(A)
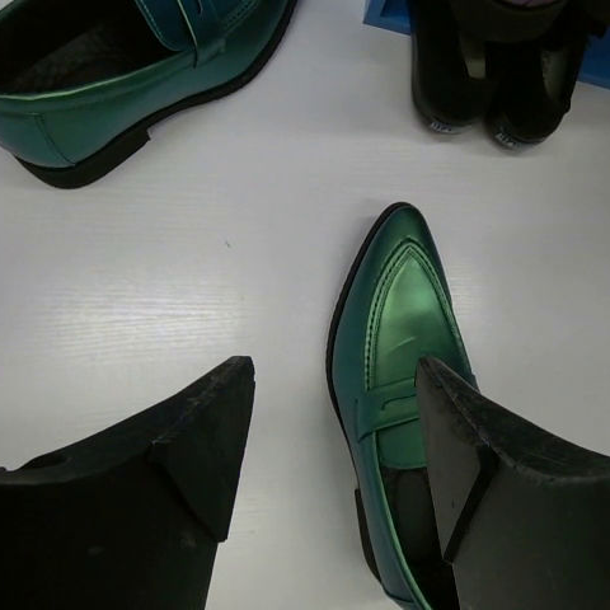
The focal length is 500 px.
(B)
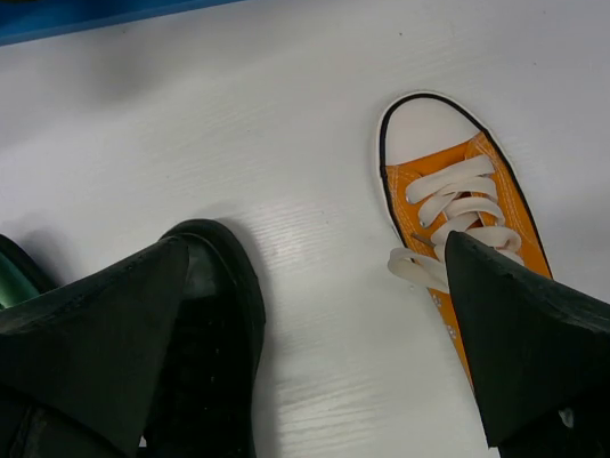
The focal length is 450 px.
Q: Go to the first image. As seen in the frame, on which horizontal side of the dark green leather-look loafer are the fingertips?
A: right
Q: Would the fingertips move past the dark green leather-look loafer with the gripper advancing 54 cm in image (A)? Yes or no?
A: yes
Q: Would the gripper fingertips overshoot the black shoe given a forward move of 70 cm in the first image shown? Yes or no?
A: yes
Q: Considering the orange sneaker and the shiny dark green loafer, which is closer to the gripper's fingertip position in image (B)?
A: the orange sneaker
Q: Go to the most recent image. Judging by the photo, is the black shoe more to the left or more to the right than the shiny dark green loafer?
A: right
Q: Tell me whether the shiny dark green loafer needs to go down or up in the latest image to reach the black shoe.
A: down
